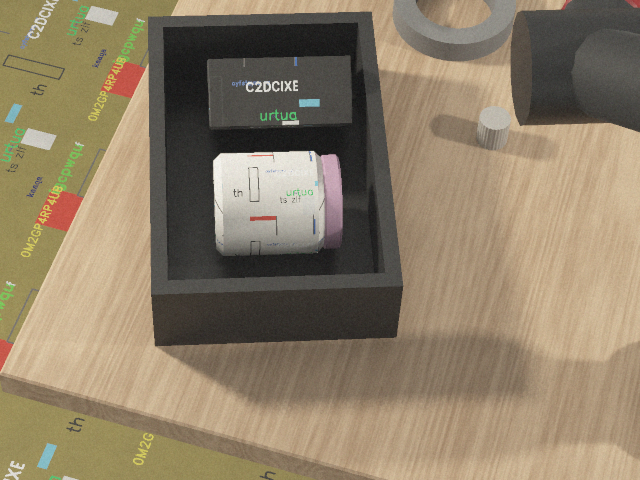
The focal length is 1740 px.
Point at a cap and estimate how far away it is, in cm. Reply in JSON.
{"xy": [493, 128], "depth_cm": 154.8}
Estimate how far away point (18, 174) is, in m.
2.72
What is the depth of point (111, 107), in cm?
280.8
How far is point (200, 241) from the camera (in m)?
1.50
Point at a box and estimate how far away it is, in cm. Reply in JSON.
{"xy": [279, 92], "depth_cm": 149.4}
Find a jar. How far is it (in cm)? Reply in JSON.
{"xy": [277, 203], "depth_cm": 142.5}
